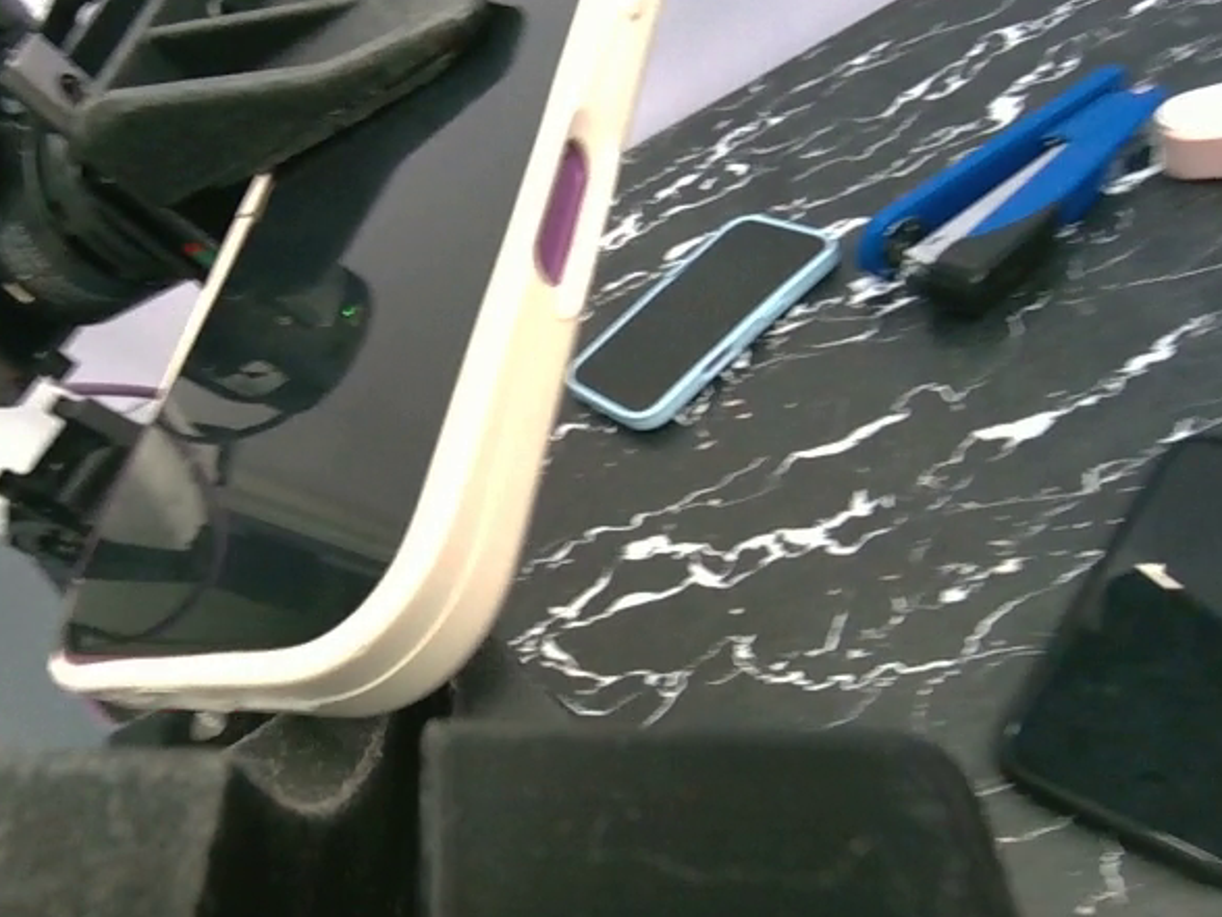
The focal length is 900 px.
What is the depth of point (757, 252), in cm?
49.7
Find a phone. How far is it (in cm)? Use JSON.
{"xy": [701, 317], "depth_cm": 48.5}
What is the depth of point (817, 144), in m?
0.559
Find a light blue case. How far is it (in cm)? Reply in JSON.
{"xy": [811, 275], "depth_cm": 47.1}
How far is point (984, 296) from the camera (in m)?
0.403
